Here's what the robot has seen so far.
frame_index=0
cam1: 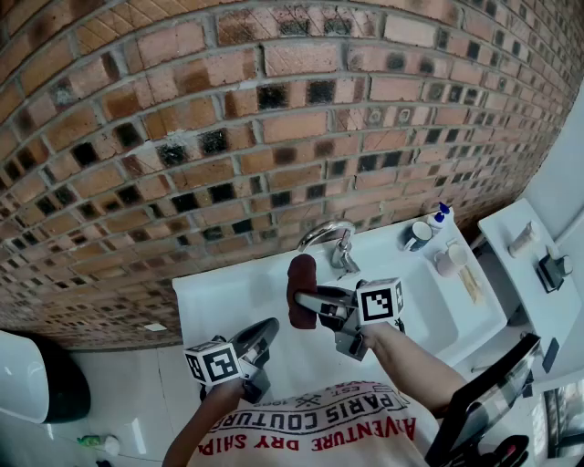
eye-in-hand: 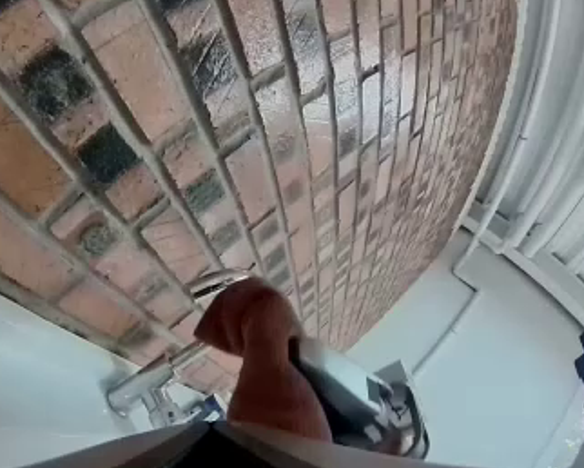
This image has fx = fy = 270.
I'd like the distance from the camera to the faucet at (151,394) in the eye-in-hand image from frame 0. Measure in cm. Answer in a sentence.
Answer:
The camera's distance to the faucet at (151,394) in the eye-in-hand image from frame 0 comes out to 28.6 cm.
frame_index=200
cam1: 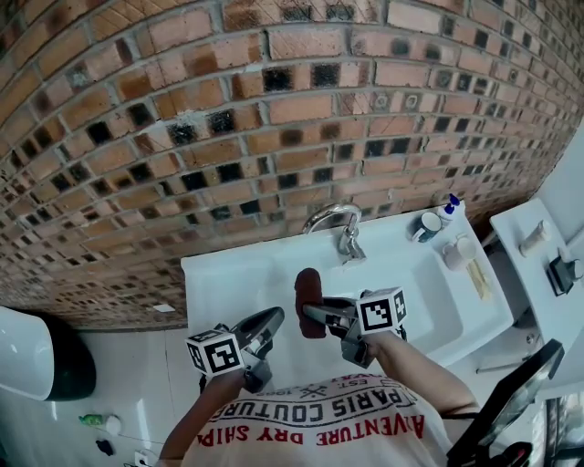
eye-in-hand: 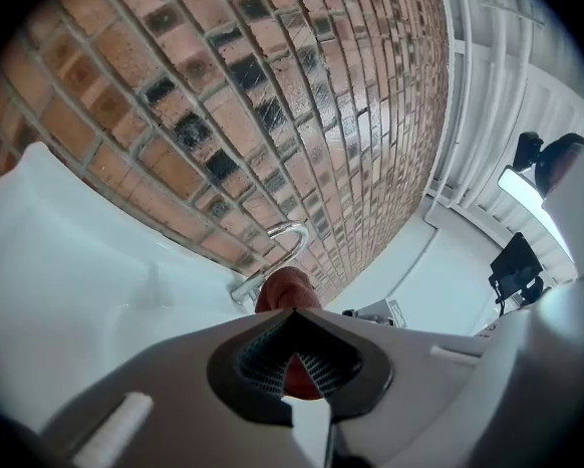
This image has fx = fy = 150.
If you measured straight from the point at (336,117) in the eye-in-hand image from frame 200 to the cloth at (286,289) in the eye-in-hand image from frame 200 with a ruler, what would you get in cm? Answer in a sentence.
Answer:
A string stretched from the point at (336,117) in the eye-in-hand image from frame 200 to the cloth at (286,289) in the eye-in-hand image from frame 200 would measure 37.2 cm.
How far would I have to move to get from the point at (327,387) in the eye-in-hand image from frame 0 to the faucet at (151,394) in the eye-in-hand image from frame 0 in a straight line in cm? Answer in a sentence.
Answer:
The estimated distance from the faucet at (151,394) in the eye-in-hand image from frame 0 to the point at (327,387) in the eye-in-hand image from frame 0 is 27.4 cm.
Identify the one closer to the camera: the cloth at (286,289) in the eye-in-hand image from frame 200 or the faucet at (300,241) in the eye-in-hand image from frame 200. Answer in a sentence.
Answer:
Looking at the cloth at (286,289) in the eye-in-hand image from frame 200 and the faucet at (300,241) in the eye-in-hand image from frame 200, what sits nearer the lens is the cloth.
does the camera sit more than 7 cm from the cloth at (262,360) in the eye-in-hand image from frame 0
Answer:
Yes
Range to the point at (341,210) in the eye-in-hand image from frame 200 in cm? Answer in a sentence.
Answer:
Looking through the camera, the point at (341,210) in the eye-in-hand image from frame 200 is about 53.3 cm away.
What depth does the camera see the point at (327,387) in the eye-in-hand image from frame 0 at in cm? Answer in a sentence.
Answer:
The point at (327,387) in the eye-in-hand image from frame 0 is at a depth of 15.0 cm.
